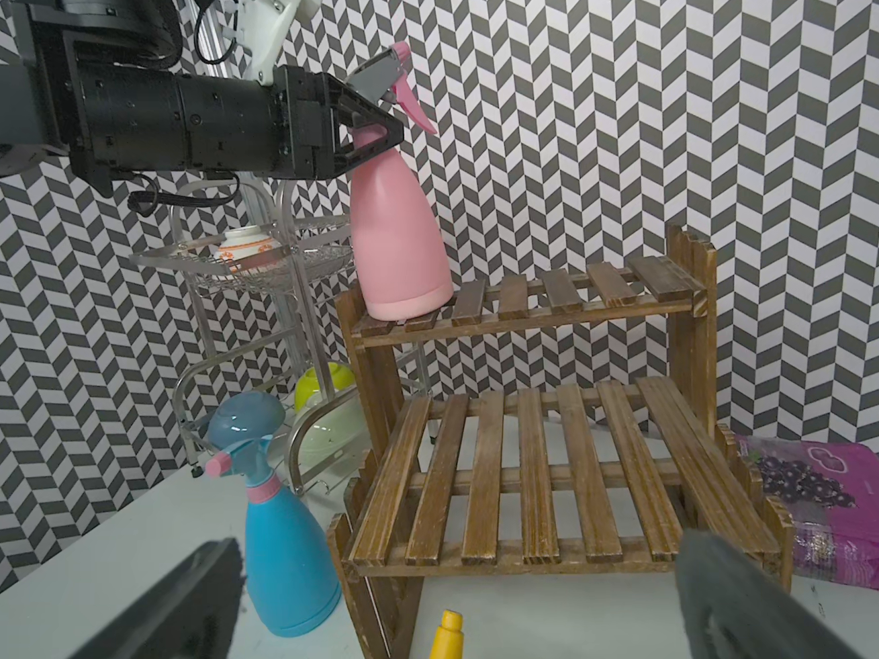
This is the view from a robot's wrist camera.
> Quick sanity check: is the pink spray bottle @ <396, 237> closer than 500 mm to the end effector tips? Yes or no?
Yes
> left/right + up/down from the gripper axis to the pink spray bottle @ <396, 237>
0.028 m left, 0.041 m down
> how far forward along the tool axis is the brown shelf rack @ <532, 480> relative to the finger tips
Approx. 0.193 m
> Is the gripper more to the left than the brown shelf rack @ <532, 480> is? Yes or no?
Yes
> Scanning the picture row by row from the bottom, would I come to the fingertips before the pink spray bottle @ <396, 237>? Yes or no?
Yes
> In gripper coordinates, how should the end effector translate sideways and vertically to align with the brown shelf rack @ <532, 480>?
0.079 m right, 0.193 m down
